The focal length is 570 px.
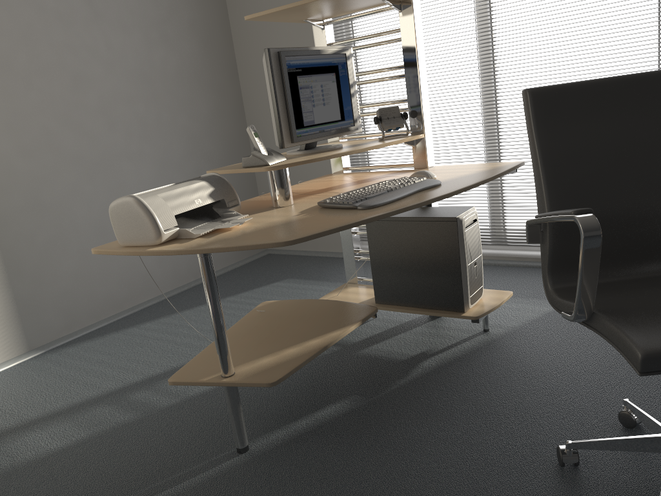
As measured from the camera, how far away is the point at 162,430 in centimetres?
212

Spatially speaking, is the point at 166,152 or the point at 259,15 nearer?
the point at 259,15

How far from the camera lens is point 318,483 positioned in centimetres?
170

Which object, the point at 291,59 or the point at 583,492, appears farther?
the point at 291,59

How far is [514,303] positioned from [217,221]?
161 cm

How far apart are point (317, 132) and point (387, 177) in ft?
1.22

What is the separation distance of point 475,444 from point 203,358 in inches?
37.6

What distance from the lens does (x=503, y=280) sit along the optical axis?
125 inches

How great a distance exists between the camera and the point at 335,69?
2.42 metres

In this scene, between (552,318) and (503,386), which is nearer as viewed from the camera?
(503,386)

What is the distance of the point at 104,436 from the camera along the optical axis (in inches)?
83.9

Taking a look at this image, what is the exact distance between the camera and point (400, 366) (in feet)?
7.73

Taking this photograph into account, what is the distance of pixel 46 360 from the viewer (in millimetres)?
2960

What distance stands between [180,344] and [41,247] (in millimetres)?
942

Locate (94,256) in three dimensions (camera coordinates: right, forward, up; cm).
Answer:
(-137, 333, -5)

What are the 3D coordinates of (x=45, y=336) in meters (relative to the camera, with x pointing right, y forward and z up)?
(-1.55, 3.11, -0.48)

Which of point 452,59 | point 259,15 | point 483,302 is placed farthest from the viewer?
point 452,59

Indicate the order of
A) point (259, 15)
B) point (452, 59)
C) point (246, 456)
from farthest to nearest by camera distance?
1. point (452, 59)
2. point (259, 15)
3. point (246, 456)

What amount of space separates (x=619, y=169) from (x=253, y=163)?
1.21 m

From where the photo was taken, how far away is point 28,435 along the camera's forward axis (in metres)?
2.22

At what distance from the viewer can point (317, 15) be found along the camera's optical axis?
252 cm

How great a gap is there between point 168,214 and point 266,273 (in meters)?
2.22

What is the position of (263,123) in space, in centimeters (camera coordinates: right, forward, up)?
(-50, 422, 92)
